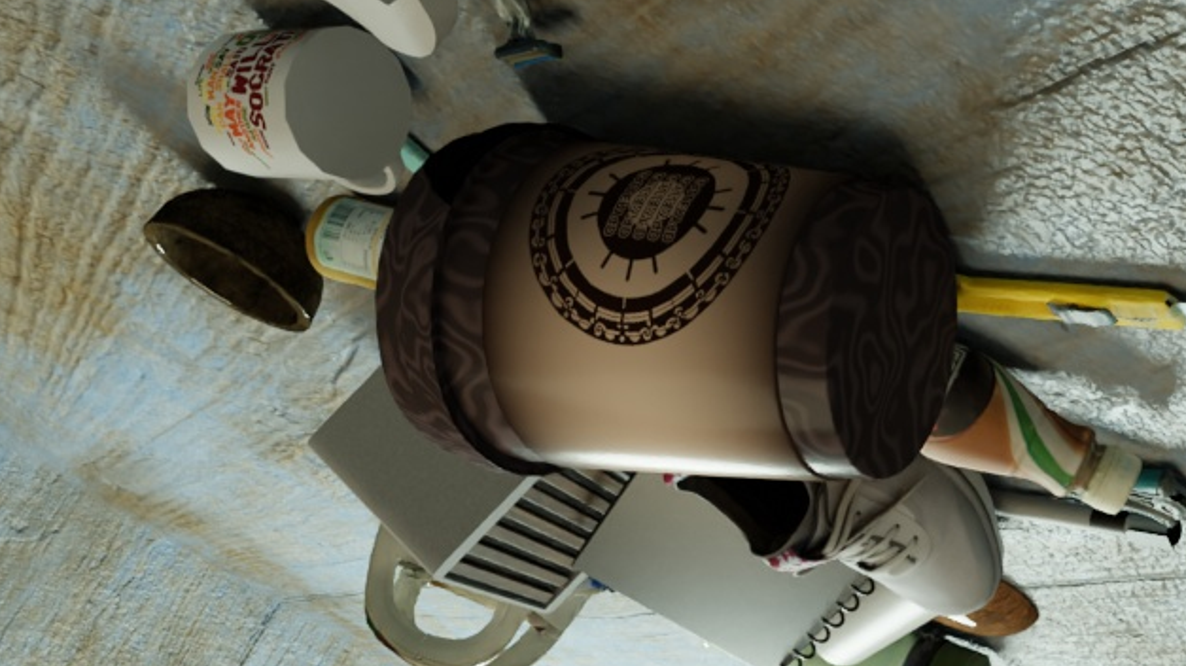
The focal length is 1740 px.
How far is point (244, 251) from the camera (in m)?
1.133
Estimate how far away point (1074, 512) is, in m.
0.992
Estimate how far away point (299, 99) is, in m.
0.864
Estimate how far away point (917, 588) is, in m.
1.137
